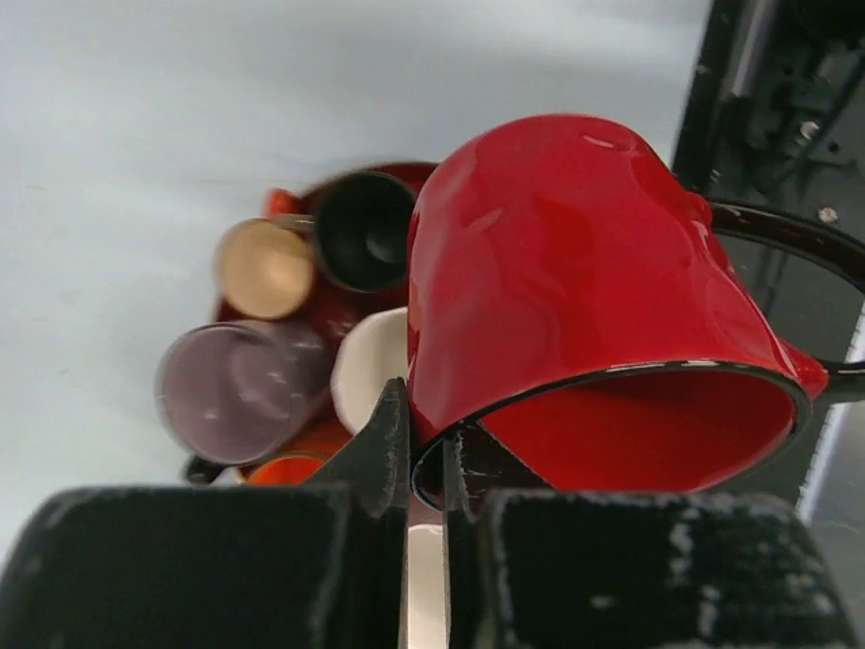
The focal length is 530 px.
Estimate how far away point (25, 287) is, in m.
0.422
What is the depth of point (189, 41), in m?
0.382
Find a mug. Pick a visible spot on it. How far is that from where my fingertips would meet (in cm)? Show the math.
Where the fingertips would meet: at (430, 391), depth ≈ 14.9 cm
Mug: at (241, 384), depth ≈ 39.2 cm
Forward = object depth - fingertip depth = 39.2 - 14.9 = 24.3 cm
Right of the fingertips ≈ -14.4 cm
Down from the fingertips ≈ 2.4 cm
Distance = sqrt(forward^2 + right^2 + down^2) = sqrt(24.3^2 + (-14.4)^2 + 2.4^2) = 28.3 cm
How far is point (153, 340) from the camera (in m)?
0.416
